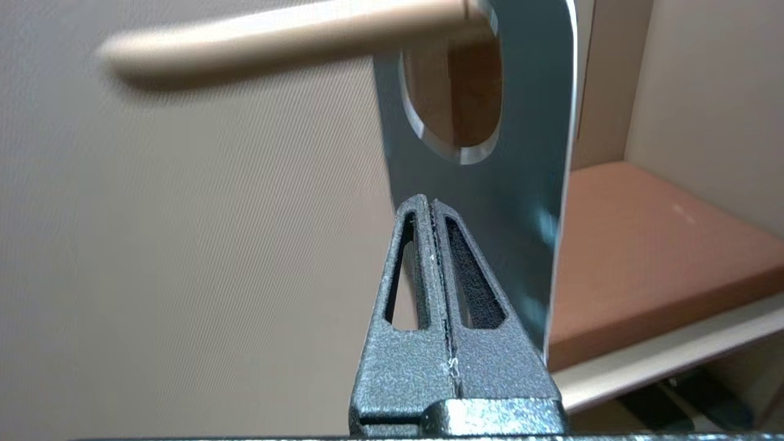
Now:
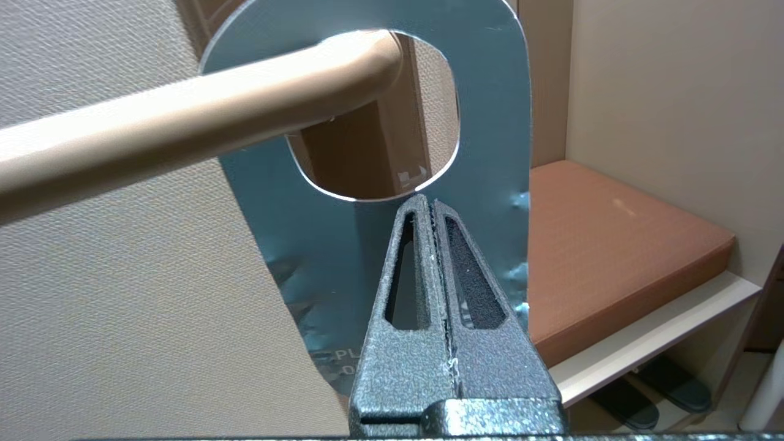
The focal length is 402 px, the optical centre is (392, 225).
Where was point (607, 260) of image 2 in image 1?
[660, 262]
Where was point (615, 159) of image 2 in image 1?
[677, 164]
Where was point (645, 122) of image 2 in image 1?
[717, 127]
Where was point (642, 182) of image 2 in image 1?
[705, 190]
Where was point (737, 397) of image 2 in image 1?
[782, 427]
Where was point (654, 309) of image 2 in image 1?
[704, 317]
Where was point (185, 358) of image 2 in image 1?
[294, 264]
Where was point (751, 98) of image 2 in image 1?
out of view
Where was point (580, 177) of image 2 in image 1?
[637, 179]
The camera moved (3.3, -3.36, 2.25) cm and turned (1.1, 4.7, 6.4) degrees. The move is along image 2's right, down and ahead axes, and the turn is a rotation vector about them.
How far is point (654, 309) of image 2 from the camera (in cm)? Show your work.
Match in image 1: (704, 317)
Lens distortion: small
With the camera's turn undone = (704, 317) rotated by (-1.1, -4.7, -6.4) degrees = (663, 288)
Shift in y = 288 - 309 = -21 px
Pixels from centre = 288 - 225 = 63 px
Depth = (focal length * move down - pixels from centre * move ahead) / shift = (402 * (-3.36) - 63 * 2.25) / (-21) = (-1350.72 - 141.75) / (-21) = -1492.47 / (-21) = 71.1 cm
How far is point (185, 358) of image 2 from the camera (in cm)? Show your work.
Match in image 1: (294, 264)
Lens distortion: small
With the camera's turn undone = (294, 264) rotated by (-1.1, -4.7, -6.4) degrees = (264, 286)
Shift in x = 264 - 185 = 79 px
Pixels from centre = 264 - 392 = -128 px
Depth = (focal length * move right - pixels from centre * move ahead) / shift = (402 * 3.3 - (-128) * 2.25) / 79 = (1326.6 - (-288)) / 79 = 1614.6 / 79 = 20.4 cm
